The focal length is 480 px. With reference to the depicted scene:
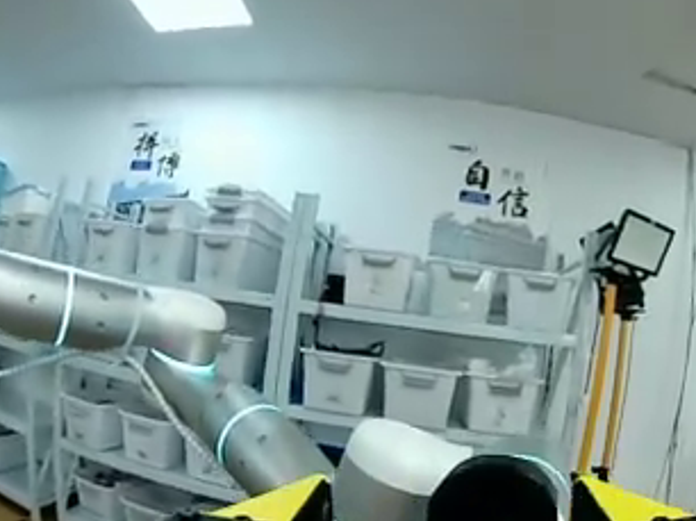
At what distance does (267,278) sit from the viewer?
2.19 meters

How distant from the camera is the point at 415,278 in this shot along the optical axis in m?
2.08

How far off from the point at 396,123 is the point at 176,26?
4.348 feet

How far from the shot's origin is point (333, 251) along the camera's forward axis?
7.852 feet

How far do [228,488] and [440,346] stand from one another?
1.15m

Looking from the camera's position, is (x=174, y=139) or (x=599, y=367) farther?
(x=174, y=139)

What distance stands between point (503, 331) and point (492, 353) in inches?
15.92

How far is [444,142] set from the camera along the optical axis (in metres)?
2.50

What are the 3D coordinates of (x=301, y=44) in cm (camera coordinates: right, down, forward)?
(-28.1, -109.7, 228.0)

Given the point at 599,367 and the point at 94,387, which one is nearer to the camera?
the point at 599,367

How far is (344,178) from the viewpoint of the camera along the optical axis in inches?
99.87

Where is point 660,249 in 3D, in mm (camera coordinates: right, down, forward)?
(1153, -68, 1517)

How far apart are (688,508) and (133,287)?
2.90 metres

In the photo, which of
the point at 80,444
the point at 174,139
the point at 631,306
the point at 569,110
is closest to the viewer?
the point at 631,306

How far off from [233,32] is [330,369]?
5.680 feet

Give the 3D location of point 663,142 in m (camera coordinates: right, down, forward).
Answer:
(1.809, -0.763, 2.339)

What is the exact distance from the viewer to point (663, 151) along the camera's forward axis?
233.1 centimetres

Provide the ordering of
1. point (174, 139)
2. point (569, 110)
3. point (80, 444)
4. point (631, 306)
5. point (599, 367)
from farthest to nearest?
point (174, 139)
point (569, 110)
point (80, 444)
point (631, 306)
point (599, 367)

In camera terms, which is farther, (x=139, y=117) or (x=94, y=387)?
(x=139, y=117)

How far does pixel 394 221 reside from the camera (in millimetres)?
2451

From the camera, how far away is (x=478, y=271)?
72.00 inches

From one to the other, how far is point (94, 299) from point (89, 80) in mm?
3065

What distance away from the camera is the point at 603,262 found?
1510 millimetres
